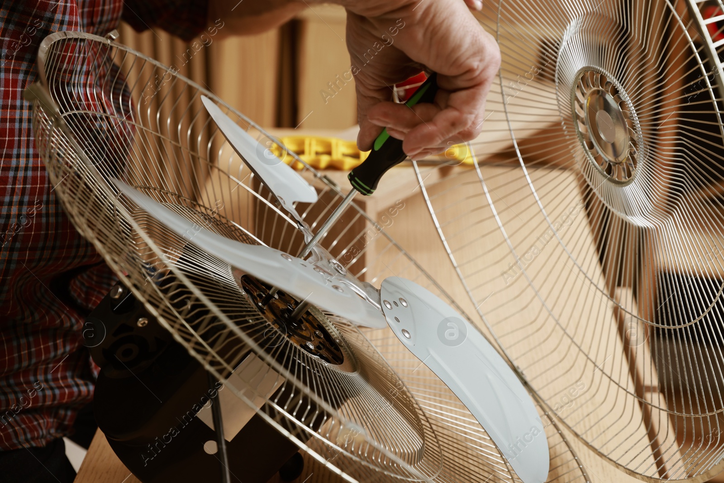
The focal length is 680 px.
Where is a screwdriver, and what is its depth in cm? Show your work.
Location: (370, 170)
Edges: (289, 316), (435, 74)
Span in the image = √((435 - 289)² + (316 - 74)²) = 283 px
Actual span ≈ 21.1 cm
Depth = focal length × actual span / span in the image = 680 × 21.1 / 283 = 50.7 cm
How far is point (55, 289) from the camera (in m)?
0.68
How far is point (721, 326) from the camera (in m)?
0.48
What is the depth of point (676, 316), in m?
0.52
